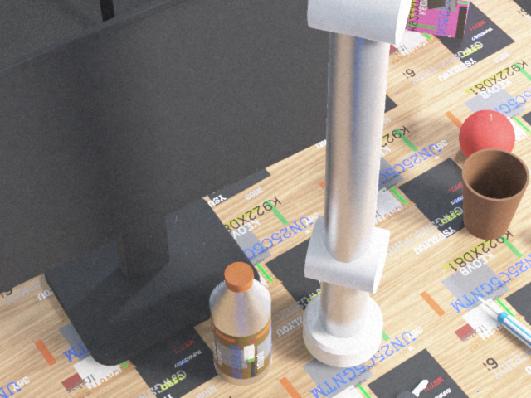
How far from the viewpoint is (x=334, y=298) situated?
57.53 inches

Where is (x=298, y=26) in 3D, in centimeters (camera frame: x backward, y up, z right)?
(-141.4, 18.0, 3.4)

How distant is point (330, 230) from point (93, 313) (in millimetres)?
350

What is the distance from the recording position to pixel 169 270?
1608mm

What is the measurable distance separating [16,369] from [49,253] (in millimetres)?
164

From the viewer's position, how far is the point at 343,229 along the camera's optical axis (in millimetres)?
1354

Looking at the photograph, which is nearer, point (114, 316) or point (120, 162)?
point (120, 162)

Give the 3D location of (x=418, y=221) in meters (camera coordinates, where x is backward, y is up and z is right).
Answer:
(-1.661, -0.028, 0.187)

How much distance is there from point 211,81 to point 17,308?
391 mm

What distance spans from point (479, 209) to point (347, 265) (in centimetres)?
25.7

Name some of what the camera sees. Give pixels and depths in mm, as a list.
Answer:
- bottle [241,327]: 1427 mm

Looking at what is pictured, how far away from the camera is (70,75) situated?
1.283 meters

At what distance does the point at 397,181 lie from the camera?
5.577 feet

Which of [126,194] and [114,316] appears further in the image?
[114,316]

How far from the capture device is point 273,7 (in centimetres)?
137.2

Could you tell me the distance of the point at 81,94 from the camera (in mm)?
1310

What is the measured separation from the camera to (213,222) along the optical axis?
64.99 inches

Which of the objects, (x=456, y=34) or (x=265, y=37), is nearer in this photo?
(x=265, y=37)
